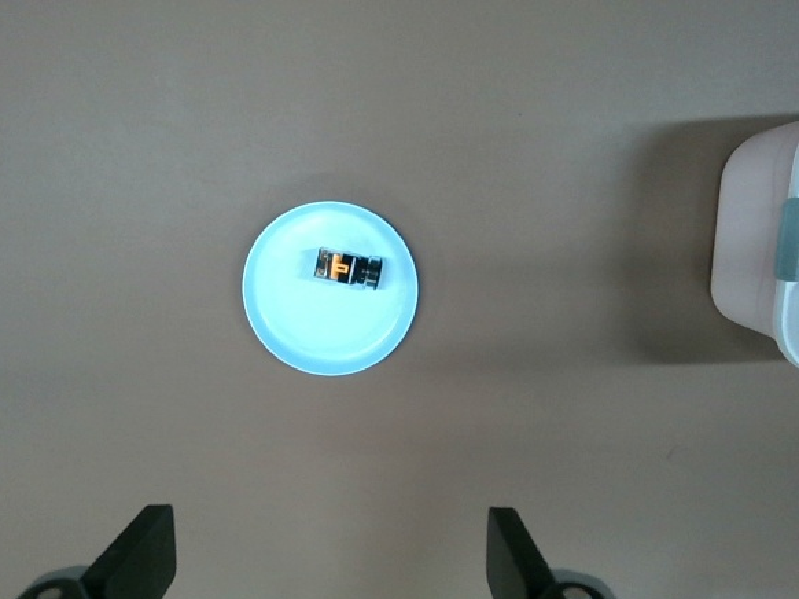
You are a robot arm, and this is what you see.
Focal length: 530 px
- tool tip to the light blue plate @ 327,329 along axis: 42.5 cm
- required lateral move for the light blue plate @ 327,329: Left
